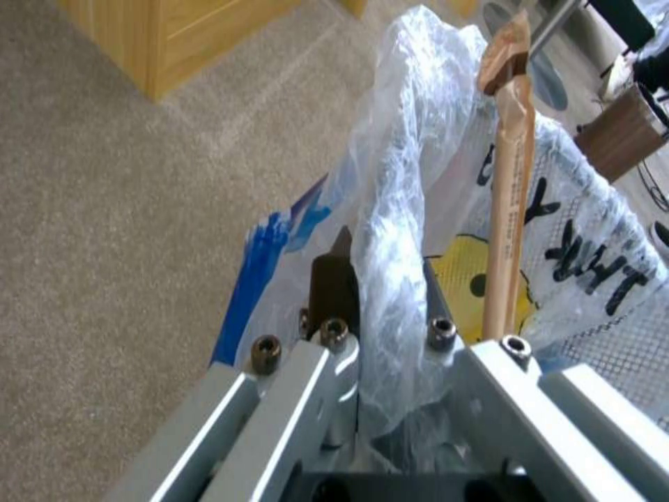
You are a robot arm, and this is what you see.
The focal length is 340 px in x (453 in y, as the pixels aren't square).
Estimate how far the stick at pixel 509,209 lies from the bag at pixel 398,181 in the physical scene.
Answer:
2.8 inches
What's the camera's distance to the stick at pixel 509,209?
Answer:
6.1 inches
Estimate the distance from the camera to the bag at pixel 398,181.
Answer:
4.5 inches
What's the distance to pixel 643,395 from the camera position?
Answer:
7.6 inches
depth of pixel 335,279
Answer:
4.5 inches
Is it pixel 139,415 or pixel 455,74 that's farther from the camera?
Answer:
pixel 139,415
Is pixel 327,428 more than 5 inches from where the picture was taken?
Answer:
nope
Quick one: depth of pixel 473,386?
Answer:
3.2 inches
